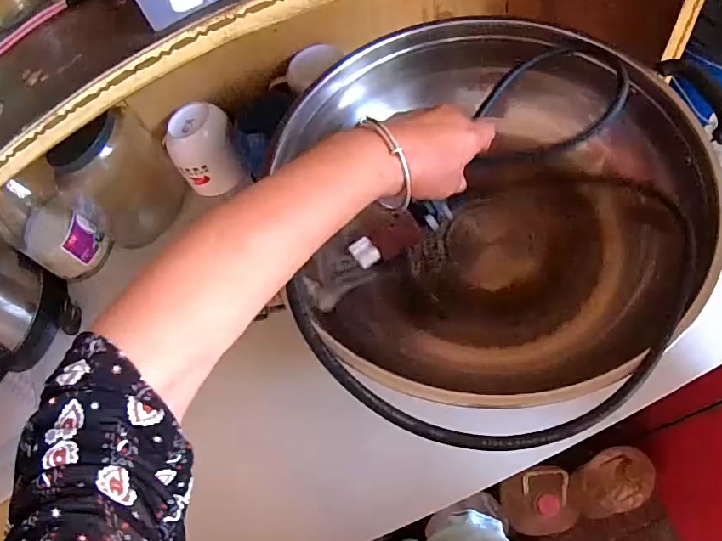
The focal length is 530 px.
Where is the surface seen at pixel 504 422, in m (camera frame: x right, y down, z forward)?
(0.075, 0.080, 0.262)

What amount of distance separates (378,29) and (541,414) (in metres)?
0.49

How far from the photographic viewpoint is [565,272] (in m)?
0.43

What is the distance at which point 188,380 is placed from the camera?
25.9 centimetres

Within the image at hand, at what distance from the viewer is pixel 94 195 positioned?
540 mm

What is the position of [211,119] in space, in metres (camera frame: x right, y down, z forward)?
(-0.175, -0.174, 0.569)

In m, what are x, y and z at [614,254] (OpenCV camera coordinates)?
(0.213, -0.019, 0.411)

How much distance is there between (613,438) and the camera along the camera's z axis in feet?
3.65

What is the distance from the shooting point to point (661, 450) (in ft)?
3.47

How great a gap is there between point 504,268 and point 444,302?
0.06 m

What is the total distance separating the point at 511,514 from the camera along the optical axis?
98.4cm

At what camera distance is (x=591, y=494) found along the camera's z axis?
0.96 m

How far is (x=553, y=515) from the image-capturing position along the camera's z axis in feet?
2.91

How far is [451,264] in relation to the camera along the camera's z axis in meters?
0.45
